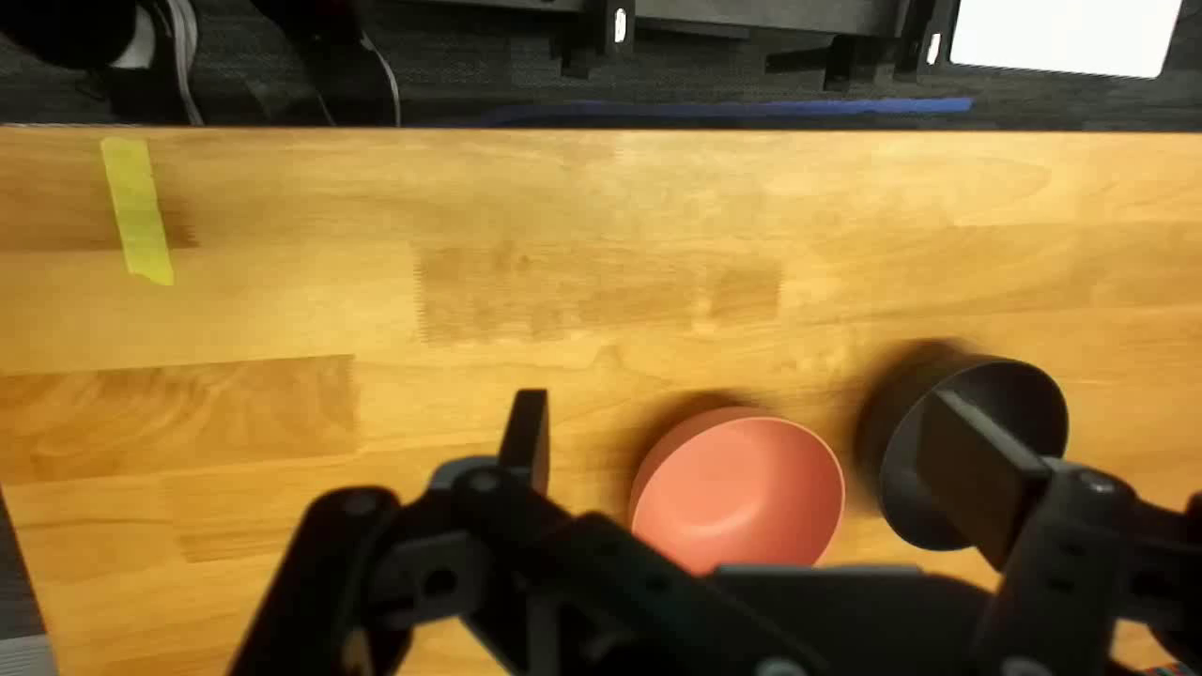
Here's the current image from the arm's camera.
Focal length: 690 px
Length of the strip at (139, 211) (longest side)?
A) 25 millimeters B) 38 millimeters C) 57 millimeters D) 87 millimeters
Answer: D
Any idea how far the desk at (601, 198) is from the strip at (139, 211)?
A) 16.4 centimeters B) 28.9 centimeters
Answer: B
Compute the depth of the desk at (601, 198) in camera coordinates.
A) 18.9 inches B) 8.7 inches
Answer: A
